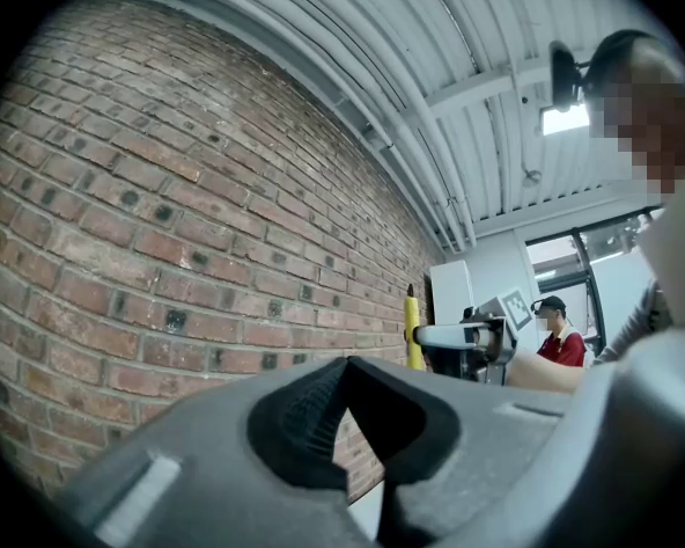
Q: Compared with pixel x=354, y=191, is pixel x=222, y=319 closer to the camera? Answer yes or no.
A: Yes.
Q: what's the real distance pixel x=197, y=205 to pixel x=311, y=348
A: 16.9 inches.
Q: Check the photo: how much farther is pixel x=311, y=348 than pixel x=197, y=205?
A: 5.8 inches.
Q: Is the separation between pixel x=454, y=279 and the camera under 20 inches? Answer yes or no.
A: No.
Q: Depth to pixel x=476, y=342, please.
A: 6.6 inches.
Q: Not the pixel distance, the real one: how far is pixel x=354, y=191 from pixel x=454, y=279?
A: 36.5 inches.
